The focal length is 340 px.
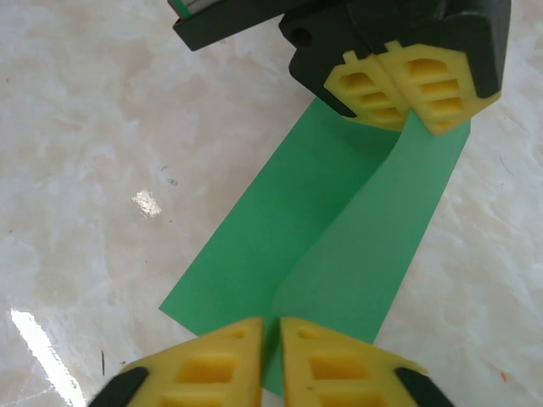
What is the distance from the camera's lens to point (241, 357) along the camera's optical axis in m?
0.07

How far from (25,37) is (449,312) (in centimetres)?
29.4

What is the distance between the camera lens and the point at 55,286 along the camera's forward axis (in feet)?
0.51

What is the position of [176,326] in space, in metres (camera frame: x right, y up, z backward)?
(-0.045, -0.056, -0.156)

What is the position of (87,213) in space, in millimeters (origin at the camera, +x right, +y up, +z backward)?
(-94, -3, -170)

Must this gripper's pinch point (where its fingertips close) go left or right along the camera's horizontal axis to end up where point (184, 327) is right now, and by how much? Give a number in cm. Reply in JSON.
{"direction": "left", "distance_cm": 4.2}

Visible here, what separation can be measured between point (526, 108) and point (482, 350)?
17.6cm

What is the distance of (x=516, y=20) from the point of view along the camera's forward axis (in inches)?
10.60

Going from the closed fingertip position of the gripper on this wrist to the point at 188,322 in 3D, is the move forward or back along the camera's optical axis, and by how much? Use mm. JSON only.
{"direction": "forward", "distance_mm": 63}

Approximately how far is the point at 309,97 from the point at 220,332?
0.563 ft

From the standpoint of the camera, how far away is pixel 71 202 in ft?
0.56

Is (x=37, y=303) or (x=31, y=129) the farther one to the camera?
(x=31, y=129)

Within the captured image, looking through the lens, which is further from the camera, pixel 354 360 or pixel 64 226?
pixel 64 226

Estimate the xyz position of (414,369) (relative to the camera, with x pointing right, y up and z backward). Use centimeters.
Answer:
(2.7, -3.1, -6.3)

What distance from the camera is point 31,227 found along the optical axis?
164 millimetres

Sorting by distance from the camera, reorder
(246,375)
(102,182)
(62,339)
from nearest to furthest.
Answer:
1. (246,375)
2. (62,339)
3. (102,182)

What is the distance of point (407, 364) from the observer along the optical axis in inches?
2.56

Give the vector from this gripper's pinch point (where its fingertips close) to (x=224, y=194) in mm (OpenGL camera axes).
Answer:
(-27, 42, -90)

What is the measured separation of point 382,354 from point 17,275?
16.7cm

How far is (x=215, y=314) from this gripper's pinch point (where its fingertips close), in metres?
0.07

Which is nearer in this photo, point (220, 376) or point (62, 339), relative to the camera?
point (220, 376)

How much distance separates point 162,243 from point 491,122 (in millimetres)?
229

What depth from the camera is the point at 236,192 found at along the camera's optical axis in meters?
0.18

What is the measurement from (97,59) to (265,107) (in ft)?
0.35

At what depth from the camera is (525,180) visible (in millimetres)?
214

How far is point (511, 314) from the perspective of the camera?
0.18m

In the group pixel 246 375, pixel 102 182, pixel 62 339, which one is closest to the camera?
pixel 246 375
